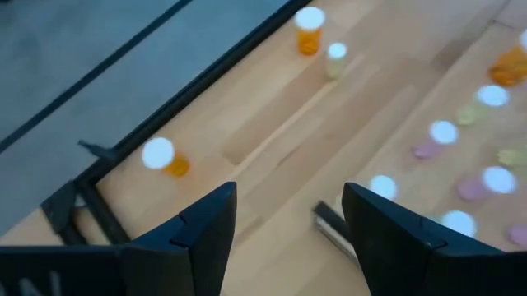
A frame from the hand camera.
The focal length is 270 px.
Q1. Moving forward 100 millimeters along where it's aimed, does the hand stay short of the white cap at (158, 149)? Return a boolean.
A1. true

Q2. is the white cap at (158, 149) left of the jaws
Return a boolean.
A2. true

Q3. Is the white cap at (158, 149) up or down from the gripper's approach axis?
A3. down

